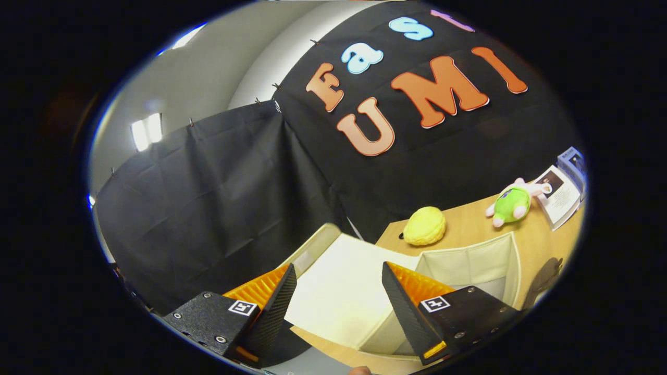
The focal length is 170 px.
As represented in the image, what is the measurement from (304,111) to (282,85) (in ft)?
1.271

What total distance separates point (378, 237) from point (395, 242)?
0.435 m

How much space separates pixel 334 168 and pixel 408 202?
521mm

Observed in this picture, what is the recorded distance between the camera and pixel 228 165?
0.868 meters

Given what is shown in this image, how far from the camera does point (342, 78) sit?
73.0 cm

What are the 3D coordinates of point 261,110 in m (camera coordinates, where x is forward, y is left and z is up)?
(1.054, 0.579, 0.733)

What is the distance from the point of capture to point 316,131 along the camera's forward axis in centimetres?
103.9

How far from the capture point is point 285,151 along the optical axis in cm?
107.5

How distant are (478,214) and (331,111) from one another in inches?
37.52

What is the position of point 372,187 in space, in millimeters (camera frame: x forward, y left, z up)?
(979, -198, 44)

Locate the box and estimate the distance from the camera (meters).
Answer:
(469, 260), 0.232 meters

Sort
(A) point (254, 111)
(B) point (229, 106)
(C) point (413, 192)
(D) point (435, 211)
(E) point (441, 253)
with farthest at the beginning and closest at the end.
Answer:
(B) point (229, 106) > (A) point (254, 111) > (C) point (413, 192) > (D) point (435, 211) > (E) point (441, 253)

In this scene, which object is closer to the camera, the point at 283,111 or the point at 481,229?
the point at 481,229

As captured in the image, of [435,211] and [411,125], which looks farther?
[411,125]

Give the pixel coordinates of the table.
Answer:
(536, 245)

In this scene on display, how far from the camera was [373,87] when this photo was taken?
66.4 cm

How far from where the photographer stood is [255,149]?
3.232 feet

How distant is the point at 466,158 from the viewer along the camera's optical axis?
1.848 feet

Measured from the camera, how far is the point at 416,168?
29.50 inches
